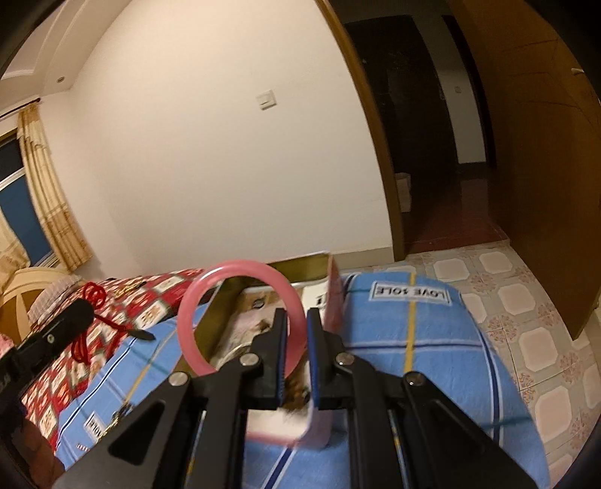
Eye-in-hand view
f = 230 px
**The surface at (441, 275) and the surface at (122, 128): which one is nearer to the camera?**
surface at (441, 275)

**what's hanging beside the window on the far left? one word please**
curtain

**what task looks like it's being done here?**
the gripper seems to be moving a pink ring into or out of the box.

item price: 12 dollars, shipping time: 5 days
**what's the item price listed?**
the item price is 12 dollars.

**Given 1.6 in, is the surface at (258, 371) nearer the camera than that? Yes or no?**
No.

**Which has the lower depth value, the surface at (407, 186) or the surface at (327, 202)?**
surface at (327, 202)

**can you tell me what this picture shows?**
a gripper holds a pink ring in front of an open box on a blue cloth, with a bed, a white wall and an open doorway behind.

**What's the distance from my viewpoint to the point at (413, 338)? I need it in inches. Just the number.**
6.7

